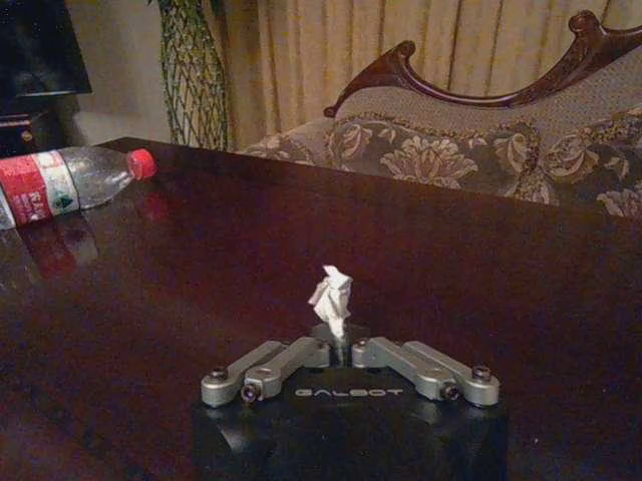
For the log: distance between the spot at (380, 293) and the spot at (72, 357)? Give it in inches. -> Around 7.7 inches.
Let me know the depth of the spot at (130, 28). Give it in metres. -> Close to 2.388 metres.
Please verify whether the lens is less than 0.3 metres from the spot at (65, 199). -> nope
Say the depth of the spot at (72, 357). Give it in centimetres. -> The camera is 23.0 centimetres from the spot at (72, 357).
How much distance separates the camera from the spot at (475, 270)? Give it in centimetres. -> Its depth is about 28.7 centimetres.
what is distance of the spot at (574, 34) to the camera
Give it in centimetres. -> It's about 124.0 centimetres away.
